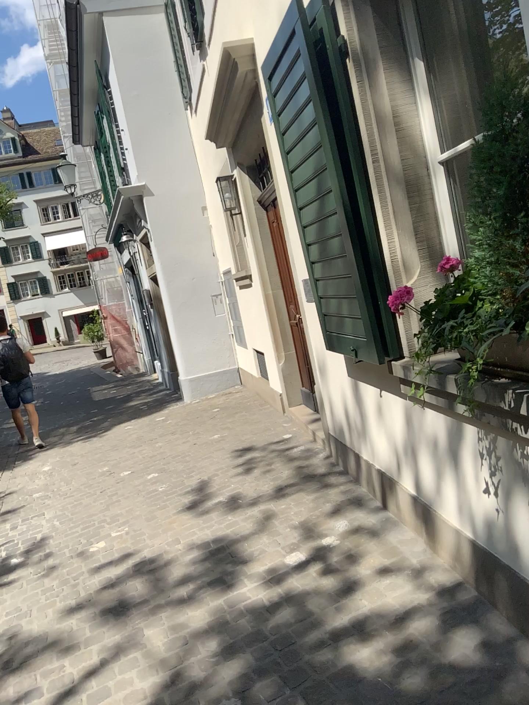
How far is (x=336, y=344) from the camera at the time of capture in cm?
300

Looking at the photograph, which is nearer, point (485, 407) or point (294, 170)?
point (485, 407)

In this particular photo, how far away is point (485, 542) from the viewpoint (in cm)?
207

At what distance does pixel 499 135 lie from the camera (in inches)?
62.0

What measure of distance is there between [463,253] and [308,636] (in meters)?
1.56

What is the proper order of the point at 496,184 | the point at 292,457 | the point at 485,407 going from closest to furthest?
the point at 496,184
the point at 485,407
the point at 292,457

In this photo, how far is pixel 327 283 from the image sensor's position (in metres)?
2.86

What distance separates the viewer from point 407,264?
7.79 feet

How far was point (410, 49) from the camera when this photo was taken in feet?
7.44

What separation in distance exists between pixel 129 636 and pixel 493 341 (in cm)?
196

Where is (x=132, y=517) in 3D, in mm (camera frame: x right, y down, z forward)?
(-887, 1113, 3916)

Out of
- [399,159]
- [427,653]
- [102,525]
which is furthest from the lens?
[102,525]

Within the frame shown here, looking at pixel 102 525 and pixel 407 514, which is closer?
pixel 407 514

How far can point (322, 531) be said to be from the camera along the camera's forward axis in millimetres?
3047

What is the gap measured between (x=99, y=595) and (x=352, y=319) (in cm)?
188

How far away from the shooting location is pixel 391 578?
245 centimetres

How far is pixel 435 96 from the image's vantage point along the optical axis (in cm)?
230

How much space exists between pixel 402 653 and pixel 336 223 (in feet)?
5.49

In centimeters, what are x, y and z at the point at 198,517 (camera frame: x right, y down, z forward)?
(-42, 104, 367)

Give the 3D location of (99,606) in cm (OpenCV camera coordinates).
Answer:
(-81, 125, 287)

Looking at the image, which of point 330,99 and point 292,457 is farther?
point 292,457

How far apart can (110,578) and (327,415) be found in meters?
1.78

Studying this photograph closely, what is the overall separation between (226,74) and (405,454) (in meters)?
3.03
